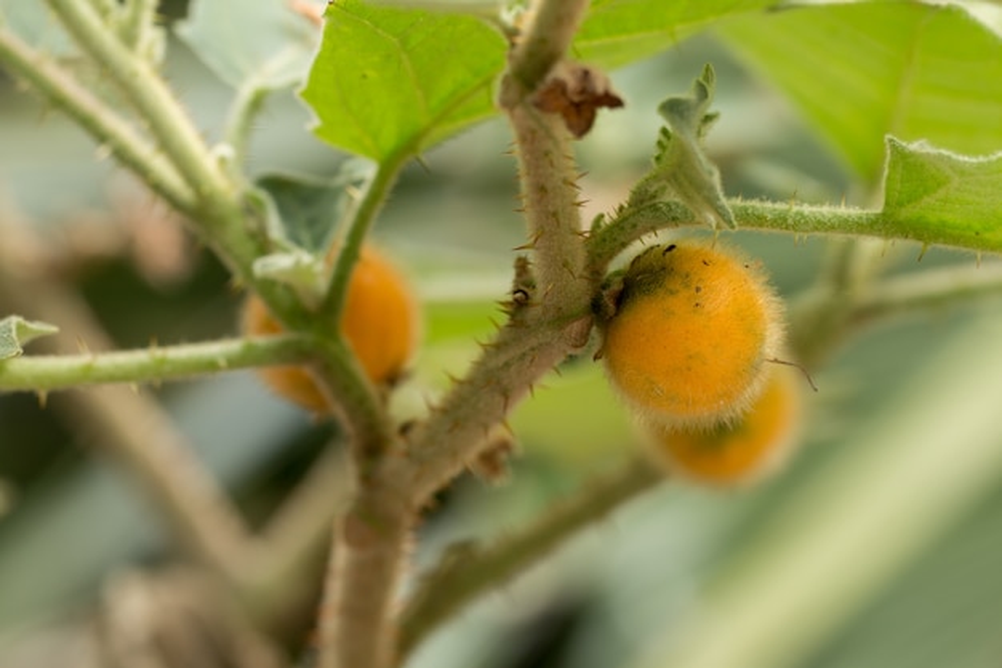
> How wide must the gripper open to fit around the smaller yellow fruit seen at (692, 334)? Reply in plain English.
2.5 cm or so.
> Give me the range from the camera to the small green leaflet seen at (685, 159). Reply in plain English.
It's roughly 25.2 cm from the lens.
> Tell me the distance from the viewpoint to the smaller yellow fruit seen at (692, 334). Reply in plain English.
I'd say 26.5 cm.
